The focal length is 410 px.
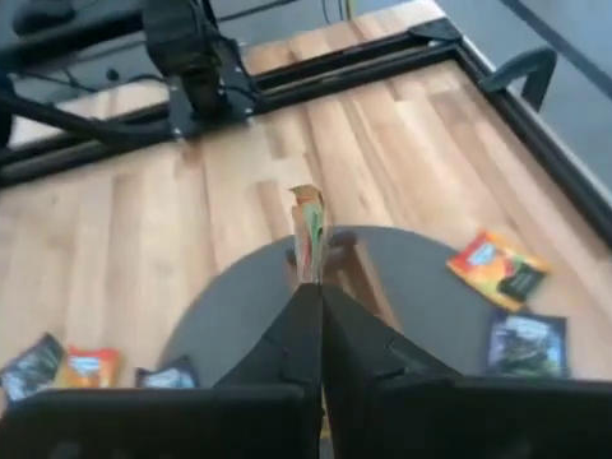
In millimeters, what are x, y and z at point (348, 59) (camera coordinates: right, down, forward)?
(64, -259, 635)

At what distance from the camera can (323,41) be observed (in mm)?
690

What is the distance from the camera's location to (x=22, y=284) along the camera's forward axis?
1.621 feet

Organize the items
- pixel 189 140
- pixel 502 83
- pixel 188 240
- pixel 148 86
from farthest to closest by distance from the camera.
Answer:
pixel 148 86 → pixel 189 140 → pixel 502 83 → pixel 188 240

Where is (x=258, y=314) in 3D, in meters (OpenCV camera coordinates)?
(-0.050, 0.088, 0.427)

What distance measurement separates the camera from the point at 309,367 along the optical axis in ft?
0.209

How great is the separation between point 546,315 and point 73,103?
0.773 meters

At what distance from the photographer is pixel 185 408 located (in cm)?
3.4

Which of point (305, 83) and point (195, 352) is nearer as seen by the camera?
point (195, 352)

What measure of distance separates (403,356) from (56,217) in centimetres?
60.8

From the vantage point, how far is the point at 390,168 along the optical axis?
518 mm

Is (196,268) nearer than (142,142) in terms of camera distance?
Yes

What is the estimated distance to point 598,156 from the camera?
154.0 cm

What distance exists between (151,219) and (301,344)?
1.632 ft

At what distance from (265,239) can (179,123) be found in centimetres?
24.3

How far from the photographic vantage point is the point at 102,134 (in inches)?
22.80

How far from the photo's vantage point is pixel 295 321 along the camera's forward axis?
8.1 centimetres
